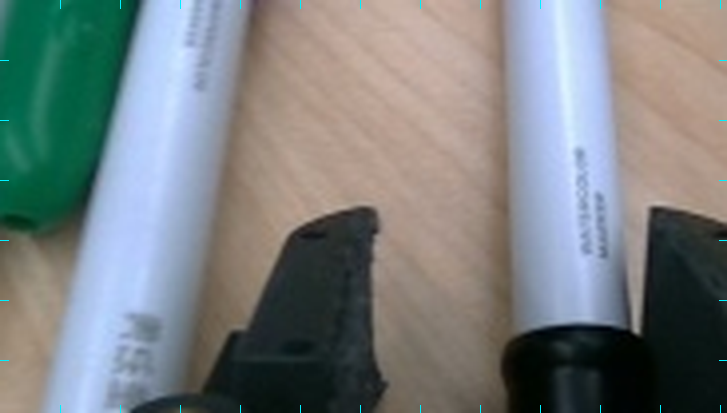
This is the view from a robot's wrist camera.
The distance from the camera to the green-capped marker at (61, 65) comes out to 11.4 centimetres.
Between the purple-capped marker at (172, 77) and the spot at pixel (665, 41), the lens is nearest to the purple-capped marker at (172, 77).
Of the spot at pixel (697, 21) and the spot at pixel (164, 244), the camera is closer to the spot at pixel (164, 244).
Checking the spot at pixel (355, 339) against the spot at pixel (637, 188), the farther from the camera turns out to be the spot at pixel (637, 188).
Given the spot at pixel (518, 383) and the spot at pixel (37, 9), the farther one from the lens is the spot at pixel (37, 9).
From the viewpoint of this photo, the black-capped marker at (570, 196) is 10.8 centimetres away.
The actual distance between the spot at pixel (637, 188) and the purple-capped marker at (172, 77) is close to 6.6 centimetres.
